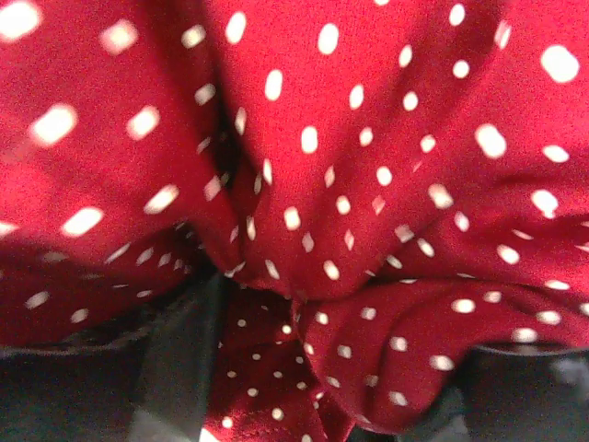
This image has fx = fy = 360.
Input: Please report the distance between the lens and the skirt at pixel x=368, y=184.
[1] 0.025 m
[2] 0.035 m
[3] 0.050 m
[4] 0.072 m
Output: 4
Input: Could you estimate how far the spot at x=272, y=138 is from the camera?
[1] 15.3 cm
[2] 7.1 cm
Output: 2
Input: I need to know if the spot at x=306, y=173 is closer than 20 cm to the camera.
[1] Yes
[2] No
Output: 1
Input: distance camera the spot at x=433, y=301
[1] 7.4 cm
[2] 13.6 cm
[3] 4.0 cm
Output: 1
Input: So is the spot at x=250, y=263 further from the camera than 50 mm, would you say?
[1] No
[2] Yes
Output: 2
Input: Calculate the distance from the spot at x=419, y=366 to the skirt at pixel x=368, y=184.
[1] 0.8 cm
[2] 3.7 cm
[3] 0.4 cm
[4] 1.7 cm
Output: 2
